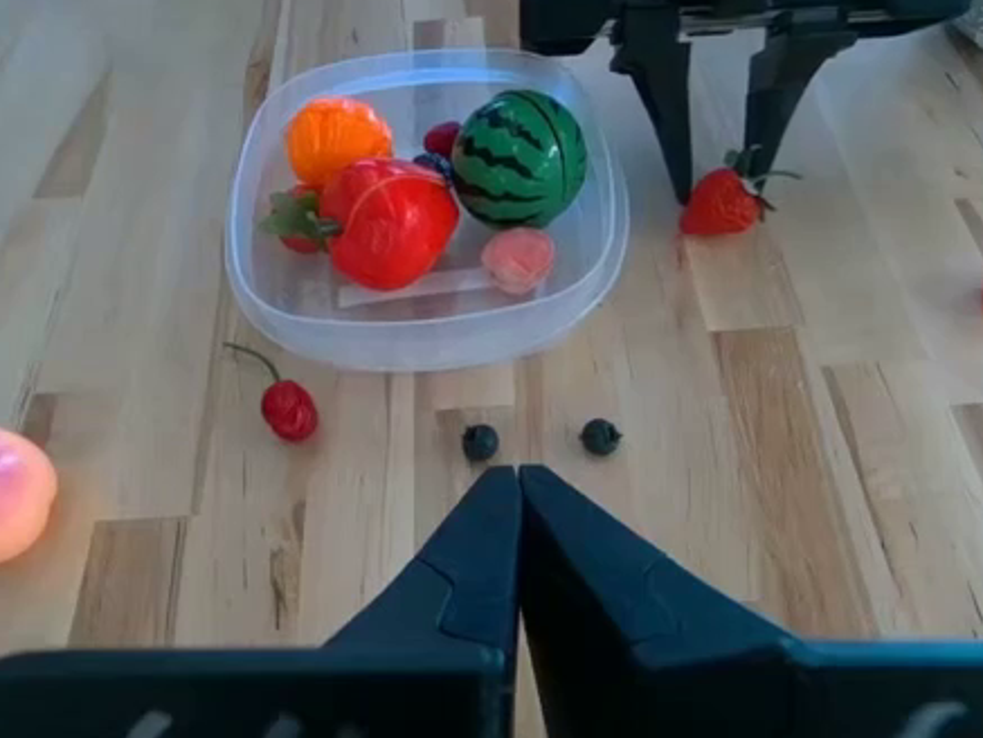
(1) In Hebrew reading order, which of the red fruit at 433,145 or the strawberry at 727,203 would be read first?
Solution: the strawberry
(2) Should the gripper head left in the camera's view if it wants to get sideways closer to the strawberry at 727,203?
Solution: no
